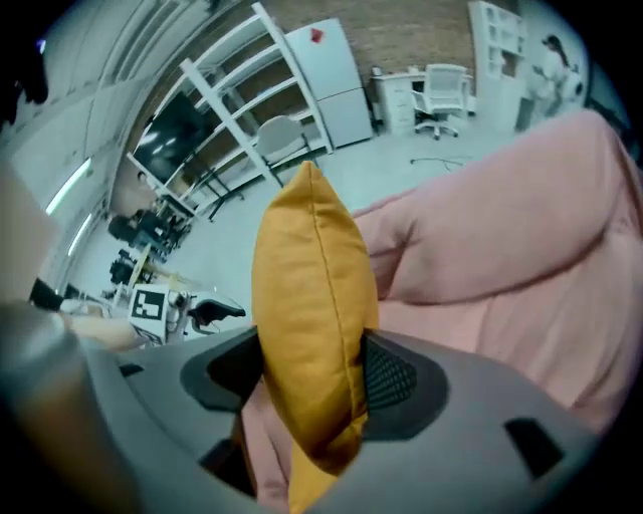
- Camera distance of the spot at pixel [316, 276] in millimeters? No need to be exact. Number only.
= 80
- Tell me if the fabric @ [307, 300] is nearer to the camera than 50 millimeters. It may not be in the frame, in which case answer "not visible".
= no
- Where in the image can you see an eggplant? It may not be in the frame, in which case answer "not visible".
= not visible
